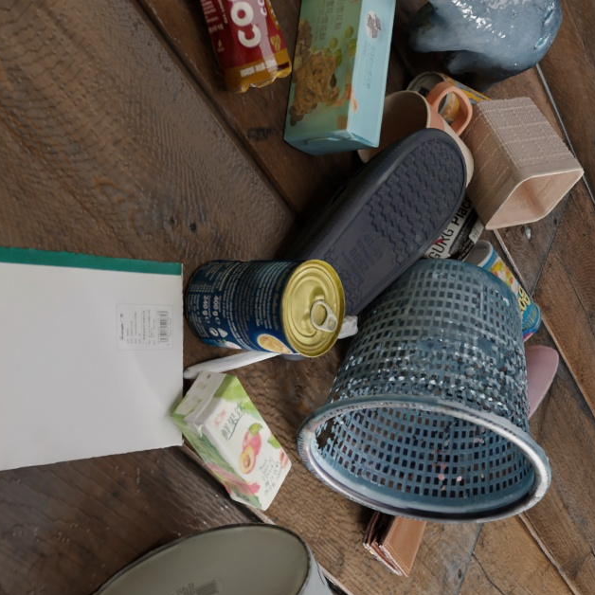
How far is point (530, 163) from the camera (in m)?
0.883
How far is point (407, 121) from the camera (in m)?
0.847
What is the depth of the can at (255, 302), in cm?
70.1
